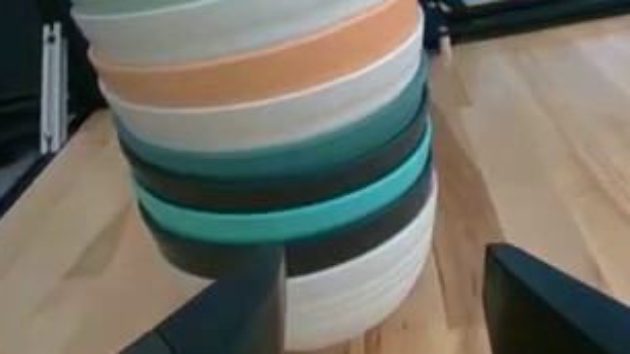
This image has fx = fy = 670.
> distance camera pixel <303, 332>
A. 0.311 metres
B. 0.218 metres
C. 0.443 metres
A.
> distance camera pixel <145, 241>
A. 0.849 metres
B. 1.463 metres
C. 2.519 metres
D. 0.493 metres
D.
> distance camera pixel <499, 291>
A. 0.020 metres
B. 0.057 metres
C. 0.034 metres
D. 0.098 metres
D.
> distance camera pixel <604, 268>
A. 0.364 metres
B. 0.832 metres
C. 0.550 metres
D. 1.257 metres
A.
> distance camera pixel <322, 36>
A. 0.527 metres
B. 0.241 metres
B.
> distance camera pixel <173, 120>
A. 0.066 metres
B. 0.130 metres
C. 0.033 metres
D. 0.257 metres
D.
